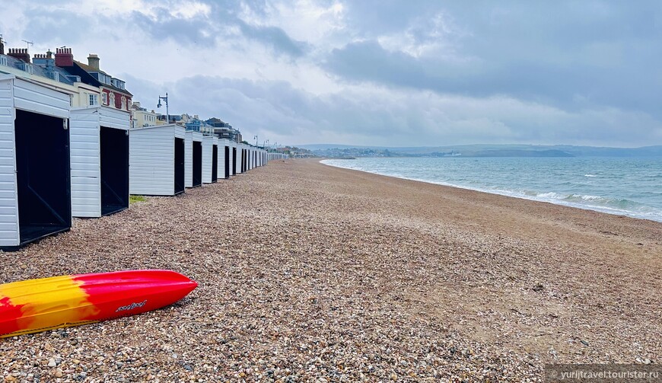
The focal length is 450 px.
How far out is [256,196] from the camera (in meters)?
17.0

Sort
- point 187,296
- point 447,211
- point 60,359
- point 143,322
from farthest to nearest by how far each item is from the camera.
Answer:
point 447,211 → point 187,296 → point 143,322 → point 60,359

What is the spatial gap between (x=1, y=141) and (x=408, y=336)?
6.20m

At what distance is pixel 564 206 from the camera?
2248 cm

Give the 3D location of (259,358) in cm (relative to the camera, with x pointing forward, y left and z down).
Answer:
(387, 62, 145)

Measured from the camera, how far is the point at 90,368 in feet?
11.3

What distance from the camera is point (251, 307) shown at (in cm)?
506

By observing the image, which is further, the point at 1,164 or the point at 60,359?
the point at 1,164

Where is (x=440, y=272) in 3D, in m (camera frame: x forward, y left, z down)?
(7.28, -1.80, 1.33)

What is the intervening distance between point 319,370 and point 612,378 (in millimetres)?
2801

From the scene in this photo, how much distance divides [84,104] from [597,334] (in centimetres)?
5023

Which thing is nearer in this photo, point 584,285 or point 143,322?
point 143,322

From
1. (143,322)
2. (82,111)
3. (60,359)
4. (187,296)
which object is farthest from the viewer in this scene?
(82,111)

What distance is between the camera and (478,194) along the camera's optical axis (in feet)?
93.2

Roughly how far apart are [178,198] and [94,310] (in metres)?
10.8

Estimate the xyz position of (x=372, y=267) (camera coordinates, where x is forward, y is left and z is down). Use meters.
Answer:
(7.25, -0.68, 1.24)

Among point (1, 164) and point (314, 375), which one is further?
point (1, 164)

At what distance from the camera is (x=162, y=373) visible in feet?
11.4

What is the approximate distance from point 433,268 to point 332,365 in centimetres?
407

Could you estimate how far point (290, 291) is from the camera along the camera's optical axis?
18.8ft

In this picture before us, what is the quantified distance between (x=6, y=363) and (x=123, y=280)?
4.45 feet

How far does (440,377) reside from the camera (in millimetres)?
3820

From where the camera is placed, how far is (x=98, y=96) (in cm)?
4812
